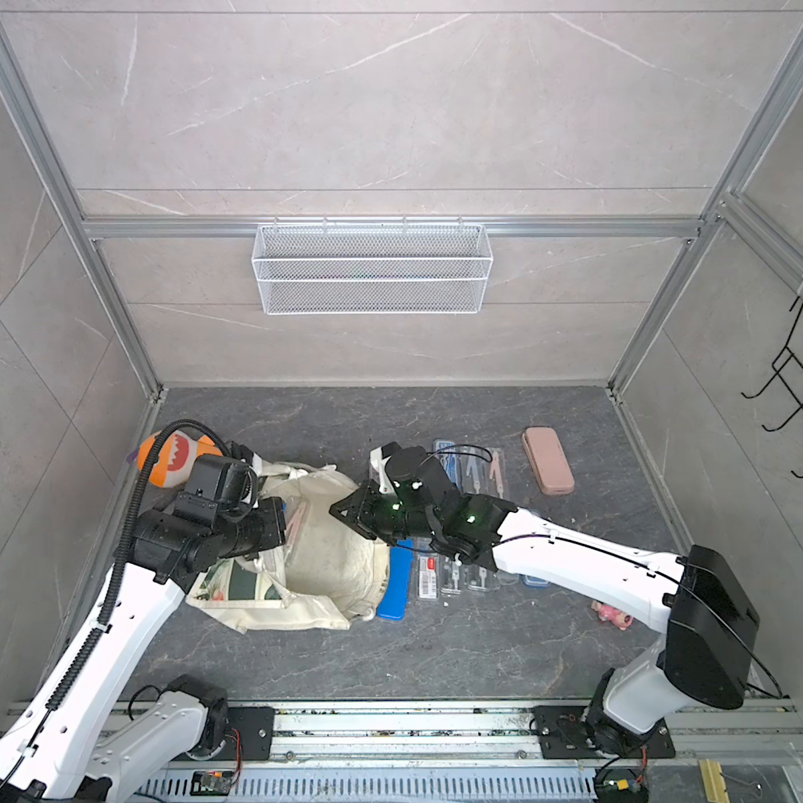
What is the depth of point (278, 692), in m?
0.793
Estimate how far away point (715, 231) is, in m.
0.929
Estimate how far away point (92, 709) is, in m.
0.405
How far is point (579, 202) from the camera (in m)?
0.916
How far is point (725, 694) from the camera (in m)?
0.440
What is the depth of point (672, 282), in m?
1.027
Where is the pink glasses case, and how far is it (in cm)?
(554, 473), 104.4 cm
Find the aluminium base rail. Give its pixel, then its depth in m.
(705, 734), 0.764 m
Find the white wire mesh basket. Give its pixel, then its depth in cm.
(405, 261), 92.5 cm
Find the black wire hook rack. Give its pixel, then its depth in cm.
(787, 369), 78.8 cm
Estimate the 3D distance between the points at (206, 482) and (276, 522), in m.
0.132
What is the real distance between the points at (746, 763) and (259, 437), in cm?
102.6
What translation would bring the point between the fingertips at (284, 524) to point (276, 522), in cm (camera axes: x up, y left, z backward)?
2.5, -0.6, 10.7
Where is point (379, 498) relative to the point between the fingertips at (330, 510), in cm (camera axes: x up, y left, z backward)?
3.0, -7.4, 7.6
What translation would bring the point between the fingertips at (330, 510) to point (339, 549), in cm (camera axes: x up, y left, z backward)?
-9.1, -0.7, -12.4
